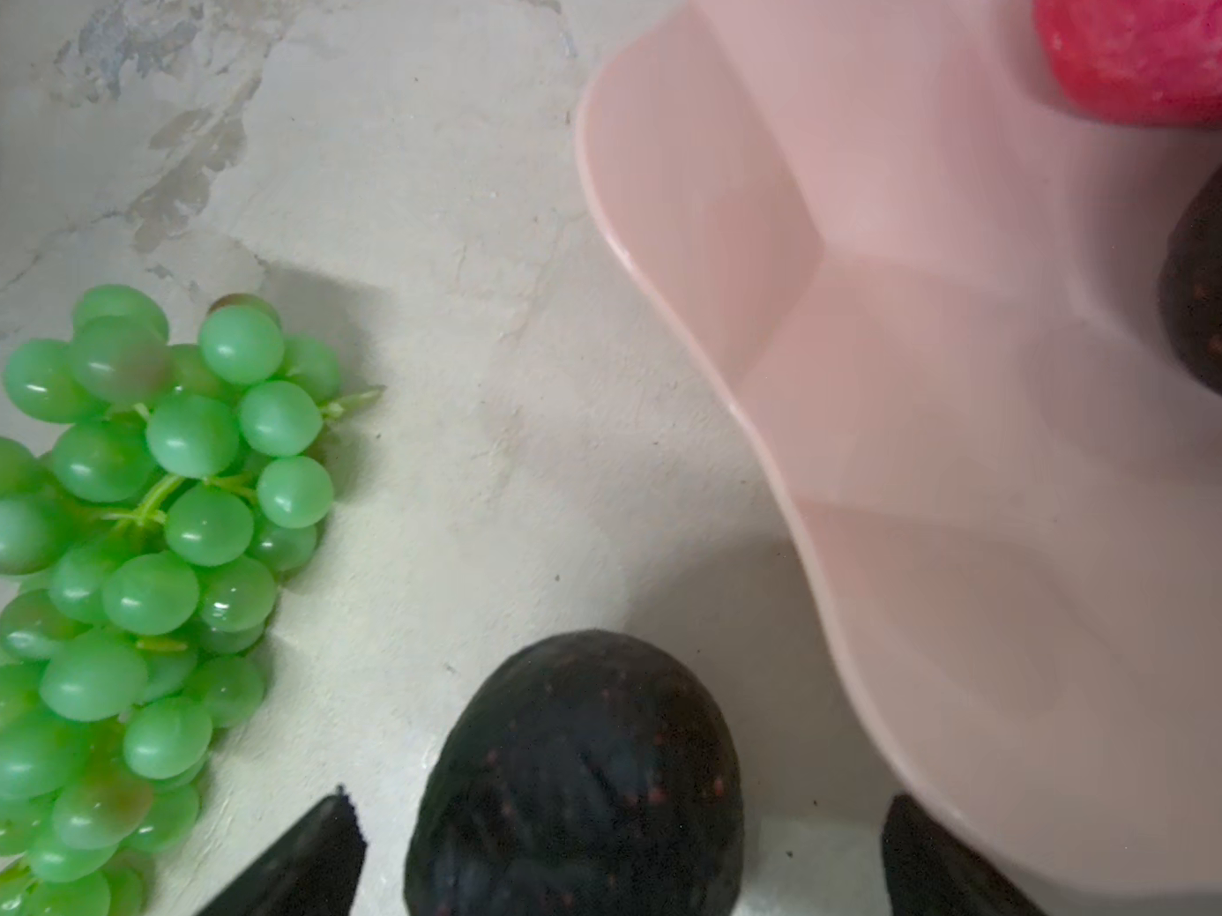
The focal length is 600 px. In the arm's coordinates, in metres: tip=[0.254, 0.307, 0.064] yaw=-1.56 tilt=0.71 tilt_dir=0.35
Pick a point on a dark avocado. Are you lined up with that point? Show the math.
Dark avocado: at (574, 856)
Where the gripper would land if it went straight down: (614, 839)
Gap right in the image ≈ -0.003 m
Gap up in the image ≈ 0.000 m
Image right, in the arm's axes = (cos(yaw), sin(yaw)) = (cos(-1.56), sin(-1.56)) = (0.011, -1.000)
Image up, in the arm's axes = (-sin(yaw), cos(yaw)) = (1.000, 0.011)
Move = gap right * image right + gap up * image up = -0.003 * (0.011, -1.000) + 0.000 * (1.000, 0.011) = (0.000, 0.003) m
Target = tip + move = (0.254, 0.307) + (0.000, 0.003) = (0.254, 0.310) m
Length of the move = sqrt(0.000^2 + 0.003^2) = 0.003 m
Lined up (within 0.02 m)? 0.003 < 0.02, so yes
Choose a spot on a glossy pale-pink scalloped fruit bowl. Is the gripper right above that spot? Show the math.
Glossy pale-pink scalloped fruit bowl: at (1151, 614)
Where the gripper would land if it went straight down: (614, 839)
Gap right in the image ≈ 0.086 m
Gap up in the image ≈ 0.032 m
Image right, in the arm's axes = (cos(yaw), sin(yaw)) = (cos(-1.56), sin(-1.56)) = (0.011, -1.000)
Image up, in the arm's axes = (-sin(yaw), cos(yaw)) = (1.000, 0.011)
Move = gap right * image right + gap up * image up = 0.086 * (0.011, -1.000) + 0.032 * (1.000, 0.011) = (0.033, -0.086) m
Target = tip + move = (0.254, 0.307) + (0.033, -0.086) = (0.287, 0.221) m
Length of the move = sqrt(0.033^2 + (-0.086)^2) = 0.092 m
Lined up (within 0.02 m)? 0.092 >= 0.02, so no
